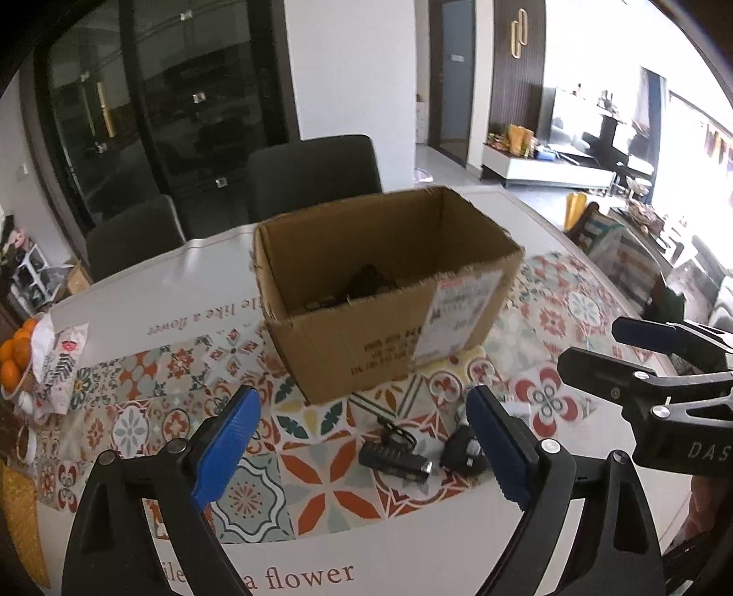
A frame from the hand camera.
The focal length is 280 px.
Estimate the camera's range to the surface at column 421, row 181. Roughly 71.3 in
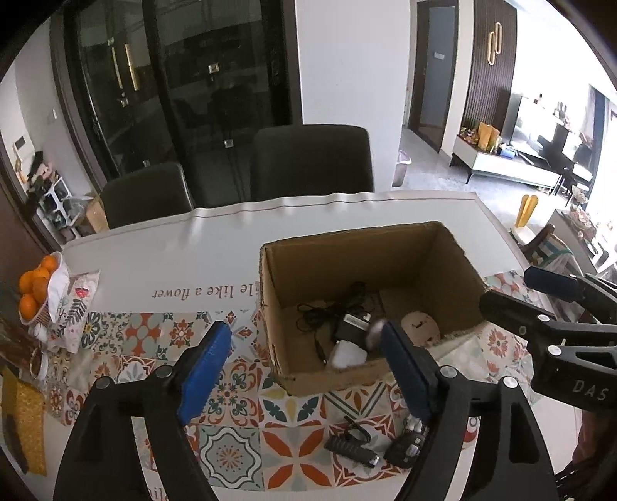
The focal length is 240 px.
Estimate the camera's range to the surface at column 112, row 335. Roughly 13.6 in
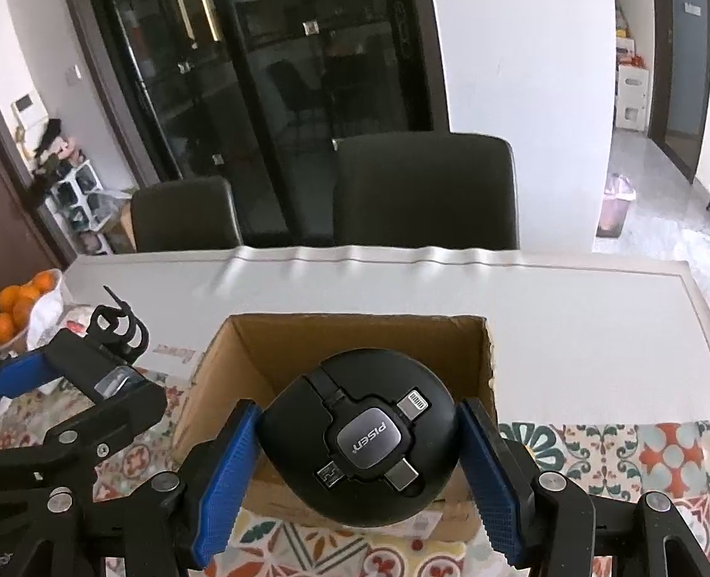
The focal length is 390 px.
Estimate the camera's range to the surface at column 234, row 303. Roughly 24.1 in
